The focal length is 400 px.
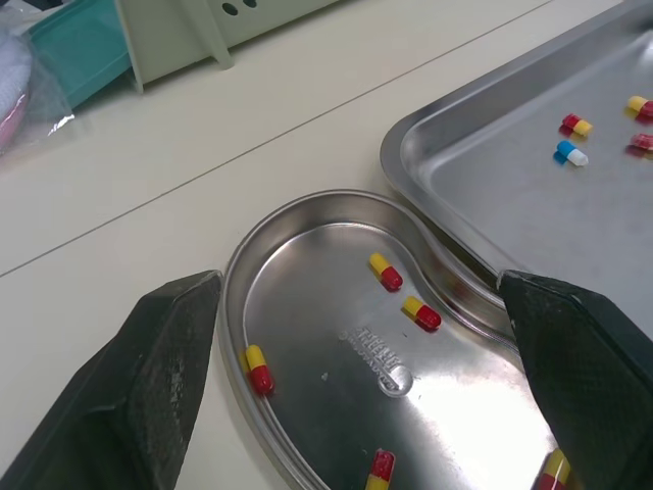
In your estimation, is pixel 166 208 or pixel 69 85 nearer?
pixel 166 208

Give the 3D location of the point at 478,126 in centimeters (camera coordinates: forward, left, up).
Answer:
(26.8, -9.8, 7.9)

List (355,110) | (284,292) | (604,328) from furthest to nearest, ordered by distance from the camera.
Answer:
(355,110) → (284,292) → (604,328)

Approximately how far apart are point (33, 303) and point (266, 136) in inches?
6.93

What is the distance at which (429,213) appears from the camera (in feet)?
0.672

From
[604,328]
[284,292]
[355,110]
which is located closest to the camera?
[604,328]

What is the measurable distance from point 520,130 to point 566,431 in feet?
0.778

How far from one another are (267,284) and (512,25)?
1.052 feet

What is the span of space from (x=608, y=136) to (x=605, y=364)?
9.87 inches

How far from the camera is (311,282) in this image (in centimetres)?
21.0

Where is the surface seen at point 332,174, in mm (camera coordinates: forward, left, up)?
(258, -1, 45)

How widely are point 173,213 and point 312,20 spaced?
0.854 ft

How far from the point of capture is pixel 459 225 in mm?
198

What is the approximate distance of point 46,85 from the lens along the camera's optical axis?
307 mm

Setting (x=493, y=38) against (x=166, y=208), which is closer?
(x=166, y=208)

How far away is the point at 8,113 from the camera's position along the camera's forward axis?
11.24 inches

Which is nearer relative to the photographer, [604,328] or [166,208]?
[604,328]

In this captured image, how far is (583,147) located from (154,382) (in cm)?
27.9

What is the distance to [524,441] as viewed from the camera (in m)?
0.156

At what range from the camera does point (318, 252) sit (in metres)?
0.219

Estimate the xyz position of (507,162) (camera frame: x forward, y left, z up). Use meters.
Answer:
(0.251, -0.110, 0.051)

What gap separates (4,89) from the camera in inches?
11.78

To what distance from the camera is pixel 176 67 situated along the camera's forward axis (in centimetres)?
33.7
